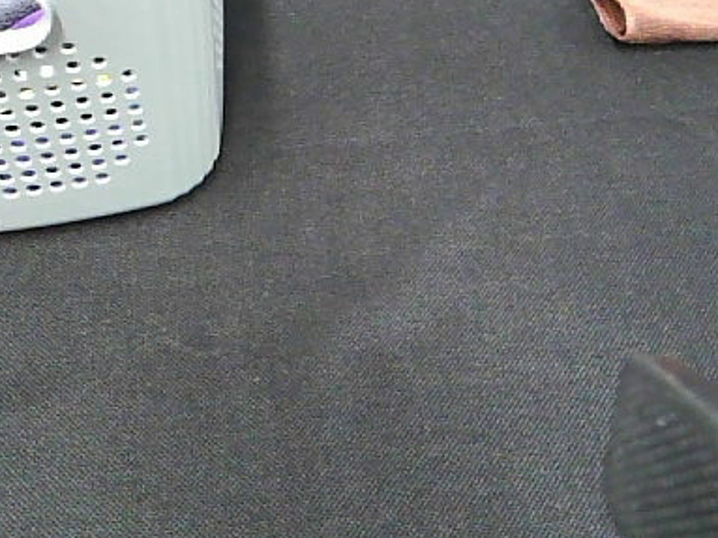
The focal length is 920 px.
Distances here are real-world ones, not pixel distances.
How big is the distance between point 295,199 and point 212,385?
0.331ft

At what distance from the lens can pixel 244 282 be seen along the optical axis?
1.340 ft

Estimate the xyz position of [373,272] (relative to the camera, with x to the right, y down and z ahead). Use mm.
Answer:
(7, 2, 414)

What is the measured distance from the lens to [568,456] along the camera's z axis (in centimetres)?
37.2

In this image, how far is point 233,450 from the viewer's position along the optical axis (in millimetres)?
367

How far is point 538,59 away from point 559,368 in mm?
186

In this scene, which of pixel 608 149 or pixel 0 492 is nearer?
pixel 0 492

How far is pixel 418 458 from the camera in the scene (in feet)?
1.21

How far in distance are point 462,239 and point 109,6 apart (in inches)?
7.56

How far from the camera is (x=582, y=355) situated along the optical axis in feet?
1.30

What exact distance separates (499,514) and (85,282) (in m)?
0.20

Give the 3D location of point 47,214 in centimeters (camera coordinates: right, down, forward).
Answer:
(-14.0, -2.4, 40.9)

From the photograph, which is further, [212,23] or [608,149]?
[608,149]

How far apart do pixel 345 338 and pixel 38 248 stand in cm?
14.7

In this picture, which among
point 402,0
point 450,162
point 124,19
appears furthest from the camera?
point 402,0

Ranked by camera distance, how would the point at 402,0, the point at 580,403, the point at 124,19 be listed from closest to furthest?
the point at 124,19
the point at 580,403
the point at 402,0

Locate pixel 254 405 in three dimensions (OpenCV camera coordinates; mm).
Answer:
(-42, 55, 377)

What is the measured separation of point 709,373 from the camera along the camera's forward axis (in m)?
0.40

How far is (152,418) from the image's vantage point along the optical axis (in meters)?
0.37

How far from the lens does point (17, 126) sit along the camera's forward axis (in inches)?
13.97

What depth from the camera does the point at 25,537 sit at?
34.5 centimetres

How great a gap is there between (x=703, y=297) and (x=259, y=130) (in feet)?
0.71

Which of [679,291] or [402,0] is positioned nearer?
[679,291]
